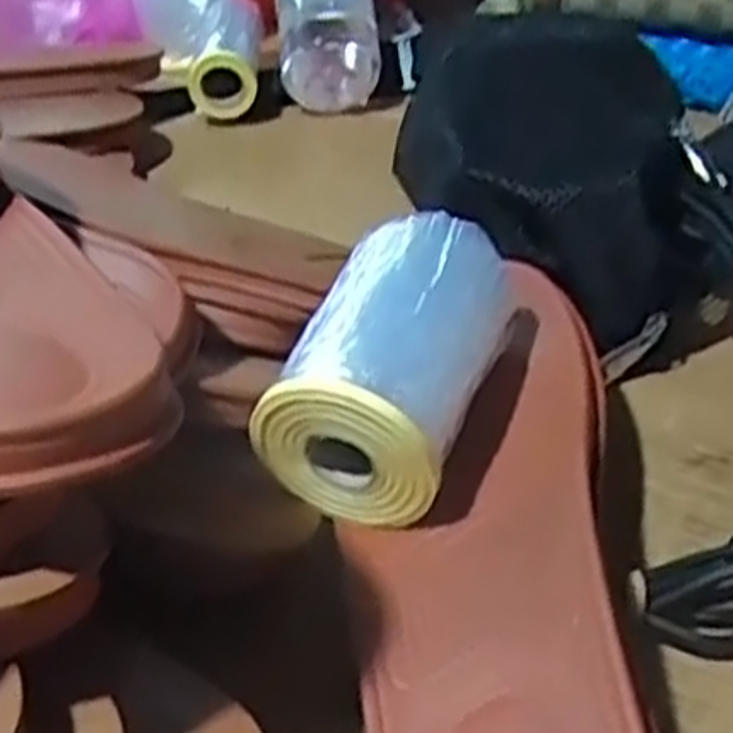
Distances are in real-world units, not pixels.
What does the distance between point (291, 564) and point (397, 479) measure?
0.157 ft

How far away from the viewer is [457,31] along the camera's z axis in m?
0.623

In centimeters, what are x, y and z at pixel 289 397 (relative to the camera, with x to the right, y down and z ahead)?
(-2.6, 1.0, 38.1)

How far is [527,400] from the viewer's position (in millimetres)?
433

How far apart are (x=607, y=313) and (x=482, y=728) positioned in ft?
0.711

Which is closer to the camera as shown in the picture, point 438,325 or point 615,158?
point 438,325

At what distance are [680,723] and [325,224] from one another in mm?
424

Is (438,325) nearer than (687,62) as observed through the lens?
Yes

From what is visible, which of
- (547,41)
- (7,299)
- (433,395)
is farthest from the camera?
(547,41)

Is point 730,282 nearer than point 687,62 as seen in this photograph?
Yes

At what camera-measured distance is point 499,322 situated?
441 mm

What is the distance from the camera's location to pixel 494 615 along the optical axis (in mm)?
363

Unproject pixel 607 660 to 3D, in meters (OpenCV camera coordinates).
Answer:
(0.069, 0.085, 0.332)

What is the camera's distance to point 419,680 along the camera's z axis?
13.85 inches

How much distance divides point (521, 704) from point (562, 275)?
0.206m

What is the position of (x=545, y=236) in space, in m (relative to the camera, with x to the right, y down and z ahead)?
(0.074, -0.054, 0.482)

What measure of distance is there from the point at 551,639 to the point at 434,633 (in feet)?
0.126

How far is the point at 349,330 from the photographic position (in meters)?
0.398

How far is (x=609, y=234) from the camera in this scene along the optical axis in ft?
1.565

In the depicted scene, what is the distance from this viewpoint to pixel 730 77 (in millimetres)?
681

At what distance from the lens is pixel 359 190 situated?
27.80 inches

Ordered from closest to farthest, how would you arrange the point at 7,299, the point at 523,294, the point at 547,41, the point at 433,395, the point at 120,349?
the point at 120,349 → the point at 7,299 → the point at 433,395 → the point at 523,294 → the point at 547,41

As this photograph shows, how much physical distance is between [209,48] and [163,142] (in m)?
0.072
